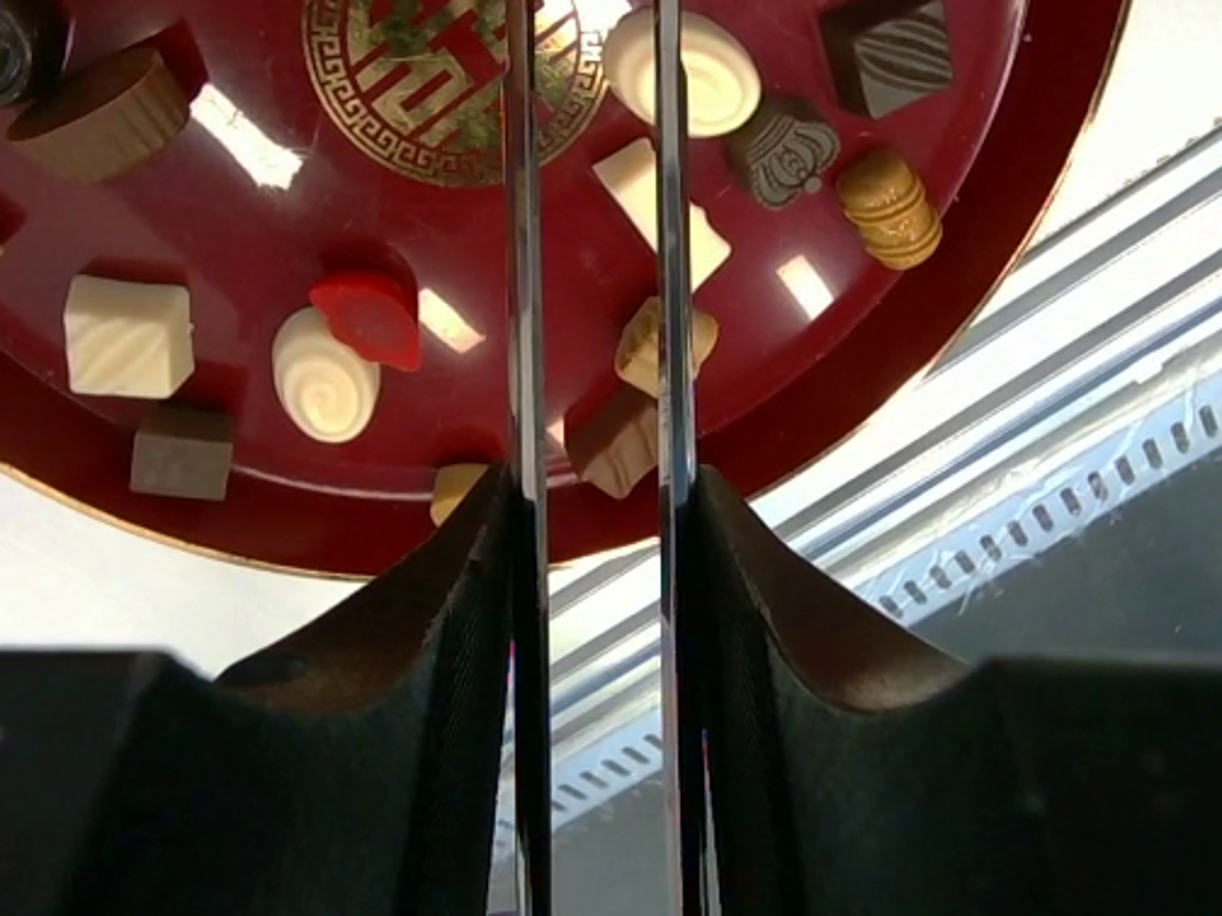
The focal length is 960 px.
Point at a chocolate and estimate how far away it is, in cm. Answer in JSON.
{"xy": [890, 40], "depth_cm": 21.7}
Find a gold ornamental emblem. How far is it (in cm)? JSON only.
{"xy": [404, 3], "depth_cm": 20.8}
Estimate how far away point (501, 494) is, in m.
0.126
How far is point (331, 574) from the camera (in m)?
0.269
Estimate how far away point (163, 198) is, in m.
0.223
